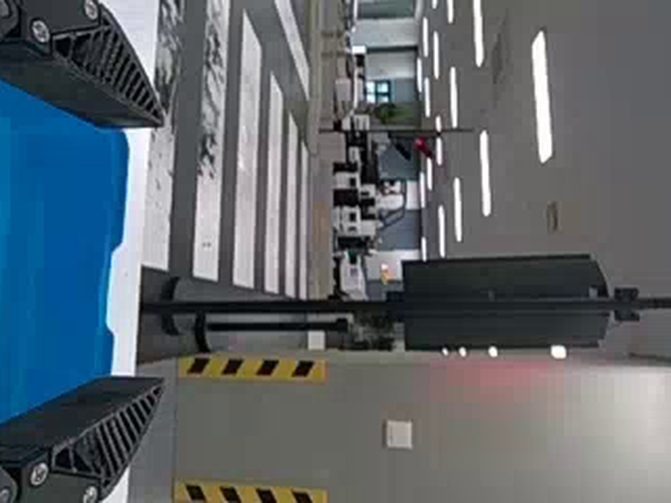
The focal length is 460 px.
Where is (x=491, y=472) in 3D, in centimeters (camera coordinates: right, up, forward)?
(75.1, -106.8, 219.9)

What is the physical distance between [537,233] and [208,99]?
3548 millimetres

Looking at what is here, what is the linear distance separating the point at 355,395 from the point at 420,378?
0.338 m

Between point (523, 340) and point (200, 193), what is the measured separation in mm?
2000

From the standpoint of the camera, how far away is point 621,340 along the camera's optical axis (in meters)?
3.097

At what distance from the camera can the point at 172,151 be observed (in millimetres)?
2393

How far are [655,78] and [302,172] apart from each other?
4363 mm

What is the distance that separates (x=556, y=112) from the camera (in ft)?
14.007

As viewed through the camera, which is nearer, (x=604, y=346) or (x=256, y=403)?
(x=256, y=403)

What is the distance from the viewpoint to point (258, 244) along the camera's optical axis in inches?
161.50

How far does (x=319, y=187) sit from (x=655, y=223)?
568.0cm

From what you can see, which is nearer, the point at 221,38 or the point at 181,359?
the point at 181,359

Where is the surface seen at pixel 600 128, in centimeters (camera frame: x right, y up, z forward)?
(199.3, 92.4, 343.2)

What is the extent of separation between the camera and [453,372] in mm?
2285

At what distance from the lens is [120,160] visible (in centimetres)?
45.7

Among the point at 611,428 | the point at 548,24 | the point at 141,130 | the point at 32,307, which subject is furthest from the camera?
the point at 548,24

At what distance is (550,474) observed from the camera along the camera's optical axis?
217.2cm

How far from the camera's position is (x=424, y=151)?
770.6 centimetres

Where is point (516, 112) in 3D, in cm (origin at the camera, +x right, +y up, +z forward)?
(222.5, 171.7, 560.4)

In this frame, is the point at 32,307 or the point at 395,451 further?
the point at 395,451

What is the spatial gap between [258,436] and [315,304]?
1069mm

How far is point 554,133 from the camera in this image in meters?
4.341

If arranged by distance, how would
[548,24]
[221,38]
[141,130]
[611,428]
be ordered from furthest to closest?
[548,24] > [221,38] > [611,428] > [141,130]
